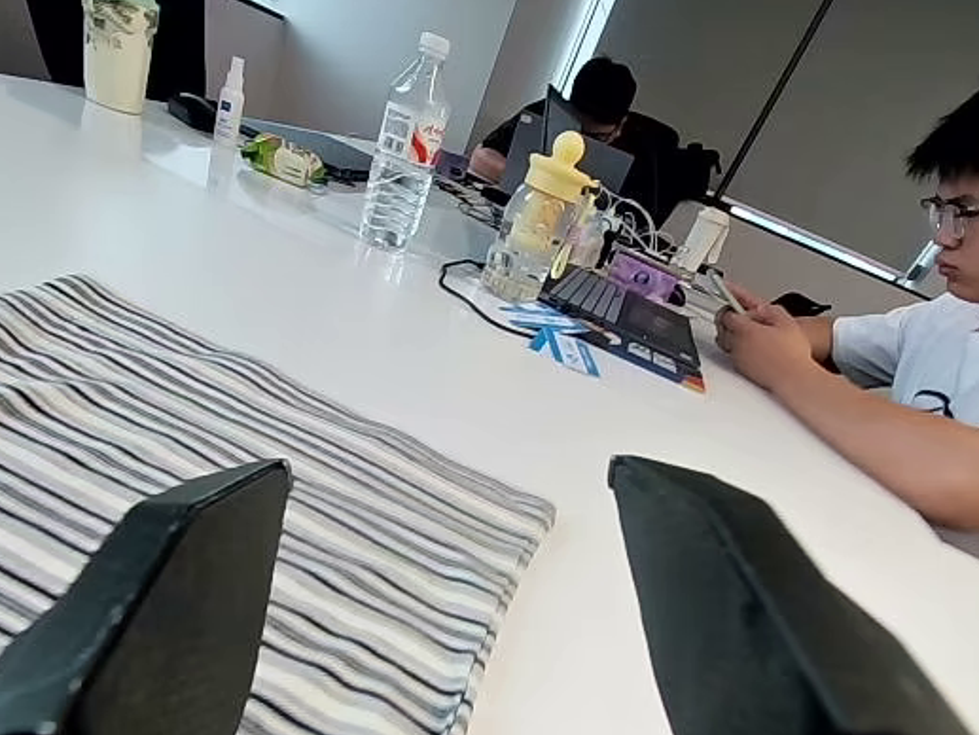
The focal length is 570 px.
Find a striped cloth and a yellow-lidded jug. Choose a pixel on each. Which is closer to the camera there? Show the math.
Striped cloth: at (63, 451), depth ≈ 24.4 cm
Yellow-lidded jug: at (540, 220), depth ≈ 67.5 cm
Compare the depths: 24.4 < 67.5
Closer: striped cloth
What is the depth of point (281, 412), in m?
0.328
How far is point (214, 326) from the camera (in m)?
0.382
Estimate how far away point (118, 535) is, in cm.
6.8
